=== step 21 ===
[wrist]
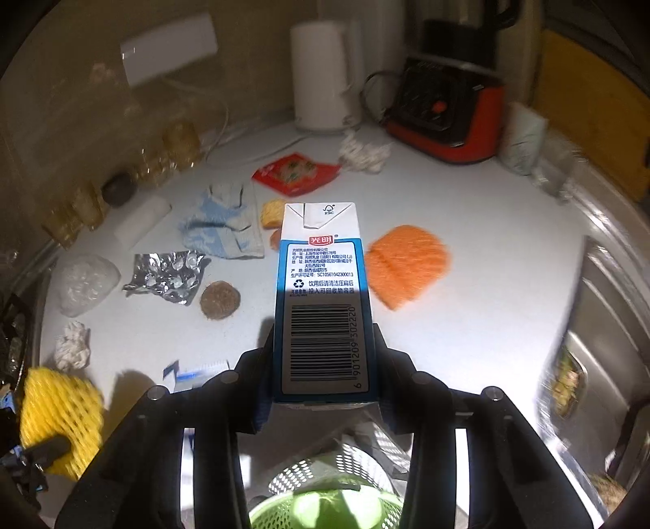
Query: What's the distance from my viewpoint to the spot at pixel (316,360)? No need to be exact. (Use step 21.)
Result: 88 mm.
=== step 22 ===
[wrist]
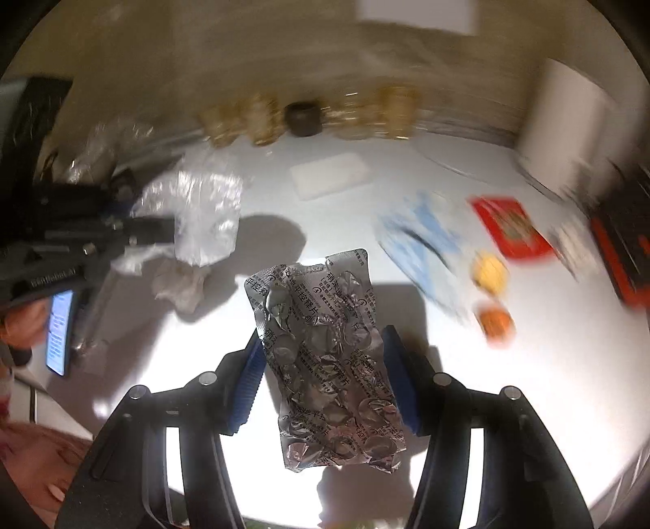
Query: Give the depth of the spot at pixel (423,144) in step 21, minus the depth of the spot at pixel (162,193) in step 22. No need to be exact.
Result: 247 mm.
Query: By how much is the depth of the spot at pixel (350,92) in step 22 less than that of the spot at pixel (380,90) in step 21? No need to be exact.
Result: 72 mm.
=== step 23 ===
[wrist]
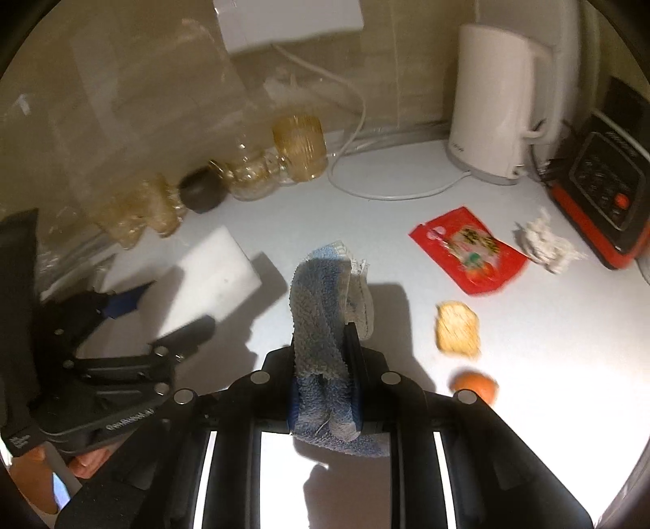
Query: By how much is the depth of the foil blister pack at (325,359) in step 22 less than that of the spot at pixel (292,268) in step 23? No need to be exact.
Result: 160 mm.
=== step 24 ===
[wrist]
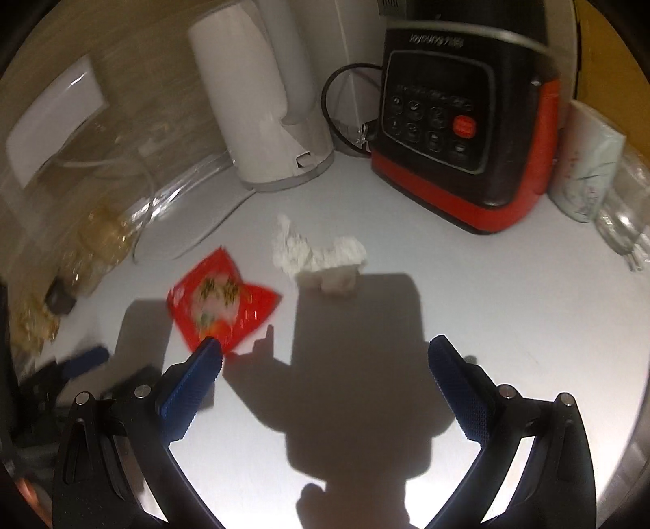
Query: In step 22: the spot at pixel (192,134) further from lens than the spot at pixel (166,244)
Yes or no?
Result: Yes.
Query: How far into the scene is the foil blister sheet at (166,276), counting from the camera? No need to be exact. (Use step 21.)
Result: 253 mm.
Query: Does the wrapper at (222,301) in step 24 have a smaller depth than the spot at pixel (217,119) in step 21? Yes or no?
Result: Yes.
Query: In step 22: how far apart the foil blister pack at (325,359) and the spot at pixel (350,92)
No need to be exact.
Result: 437 mm.
